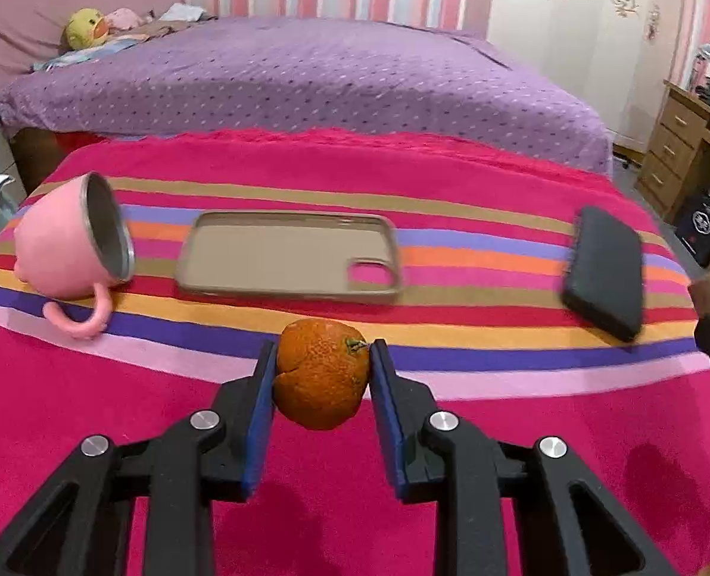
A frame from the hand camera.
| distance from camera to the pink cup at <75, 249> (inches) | 6.5 |
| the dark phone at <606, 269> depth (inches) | 10.0 |
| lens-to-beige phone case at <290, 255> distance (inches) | 9.7 |
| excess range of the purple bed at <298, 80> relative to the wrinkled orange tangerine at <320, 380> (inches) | 26.9 |
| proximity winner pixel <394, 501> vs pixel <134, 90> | pixel <394, 501> |
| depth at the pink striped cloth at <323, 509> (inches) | 5.6 |
